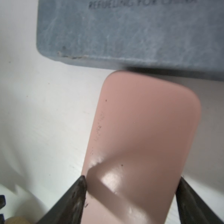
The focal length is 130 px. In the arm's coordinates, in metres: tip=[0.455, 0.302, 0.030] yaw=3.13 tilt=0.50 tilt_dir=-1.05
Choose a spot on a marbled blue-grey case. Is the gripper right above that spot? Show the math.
Marbled blue-grey case: pixel (161, 35)
Going straight down, the gripper lands at: (128, 182)
Error right in the picture ≈ 0.023 m
Error up in the picture ≈ 0.092 m
Picture right, in the arm's axes = (cos(yaw), sin(yaw)) = (cos(3.13), sin(3.13)) = (-1.000, 0.012)
Picture up, in the arm's axes = (-sin(yaw), cos(yaw)) = (-0.012, -1.000)
Move = error right × picture right + error up × picture up = 0.023 × (-1.000, 0.012) + 0.092 × (-0.012, -1.000) = (-0.024, -0.092) m
Goal = tip + move = (0.455, 0.302) + (-0.024, -0.092) = (0.431, 0.210) m
Distance to move = √((-0.024)² + (-0.092)²) = 0.095 m
Lined up (within 0.02 m)? 0.095 ≥ 0.02, so no
